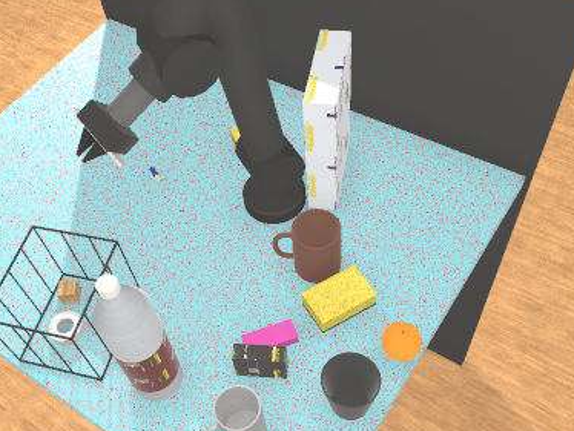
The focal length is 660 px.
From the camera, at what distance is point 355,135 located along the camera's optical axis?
1.42 m

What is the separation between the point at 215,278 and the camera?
1.22 metres

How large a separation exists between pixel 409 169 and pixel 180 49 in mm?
612

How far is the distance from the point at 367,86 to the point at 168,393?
0.74 meters

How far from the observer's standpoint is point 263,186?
3.911ft

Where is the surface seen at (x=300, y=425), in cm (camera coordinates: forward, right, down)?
(104.4, 2.1, 33.8)

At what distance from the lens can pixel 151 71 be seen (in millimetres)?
937

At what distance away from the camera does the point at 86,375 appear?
3.652ft

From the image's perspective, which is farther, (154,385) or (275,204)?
(275,204)

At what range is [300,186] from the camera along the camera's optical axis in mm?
1300

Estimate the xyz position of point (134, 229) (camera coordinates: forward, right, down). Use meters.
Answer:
(1.307, -0.307, 0.027)

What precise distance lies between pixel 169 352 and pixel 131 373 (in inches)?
2.66

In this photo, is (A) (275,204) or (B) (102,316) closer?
(B) (102,316)

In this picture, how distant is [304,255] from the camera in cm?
114.0

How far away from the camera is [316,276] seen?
3.890ft

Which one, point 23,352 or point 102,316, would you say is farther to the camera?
point 23,352

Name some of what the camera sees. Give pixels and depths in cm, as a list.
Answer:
- bottle (137, 339): 91.2 cm
- box (260, 361): 104.6 cm
- mug (313, 235): 122.7 cm

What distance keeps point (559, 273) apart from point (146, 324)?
1.67 m
